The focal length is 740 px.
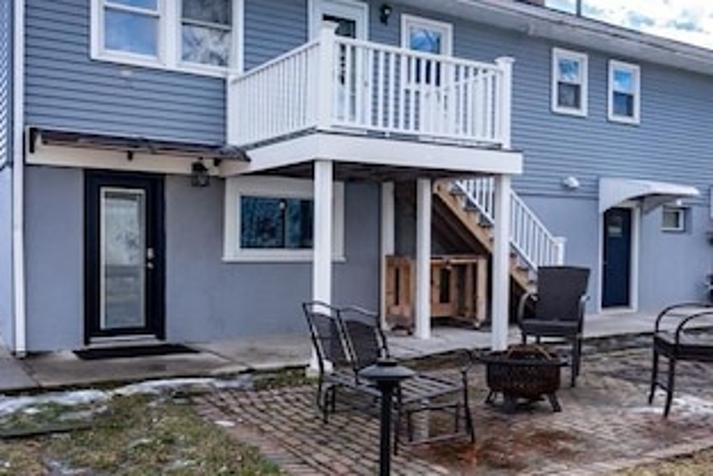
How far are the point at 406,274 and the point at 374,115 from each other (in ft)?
7.77

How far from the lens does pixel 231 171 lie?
31.0 ft

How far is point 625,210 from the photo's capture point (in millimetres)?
14141

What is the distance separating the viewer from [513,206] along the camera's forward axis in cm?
1167

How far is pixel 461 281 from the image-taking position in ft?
37.0

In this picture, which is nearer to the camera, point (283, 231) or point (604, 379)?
point (604, 379)

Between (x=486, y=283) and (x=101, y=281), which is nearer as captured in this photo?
(x=101, y=281)

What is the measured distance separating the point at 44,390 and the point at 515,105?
28.9 feet

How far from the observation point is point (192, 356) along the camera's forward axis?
8584 millimetres

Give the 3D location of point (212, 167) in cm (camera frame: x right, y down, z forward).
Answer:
(-180, -88, 945)

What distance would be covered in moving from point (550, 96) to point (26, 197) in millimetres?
8681

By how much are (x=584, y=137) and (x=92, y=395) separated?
391 inches

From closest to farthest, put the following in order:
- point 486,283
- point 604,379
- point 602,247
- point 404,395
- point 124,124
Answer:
point 404,395, point 604,379, point 124,124, point 486,283, point 602,247

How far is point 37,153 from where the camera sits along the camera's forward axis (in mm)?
8442

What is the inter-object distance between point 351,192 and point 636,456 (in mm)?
6443

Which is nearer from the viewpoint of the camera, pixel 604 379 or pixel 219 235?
pixel 604 379

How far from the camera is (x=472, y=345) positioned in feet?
31.0

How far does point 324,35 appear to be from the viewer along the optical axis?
300 inches

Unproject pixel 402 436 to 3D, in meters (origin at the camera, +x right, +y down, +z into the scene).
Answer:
(0.34, 1.45, 5.38)

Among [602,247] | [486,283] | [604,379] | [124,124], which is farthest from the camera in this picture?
[602,247]

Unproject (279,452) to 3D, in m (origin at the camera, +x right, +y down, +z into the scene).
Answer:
(-0.53, 1.47, 5.08)

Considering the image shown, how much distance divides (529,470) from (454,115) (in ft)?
17.6

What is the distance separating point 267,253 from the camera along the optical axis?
33.1 ft
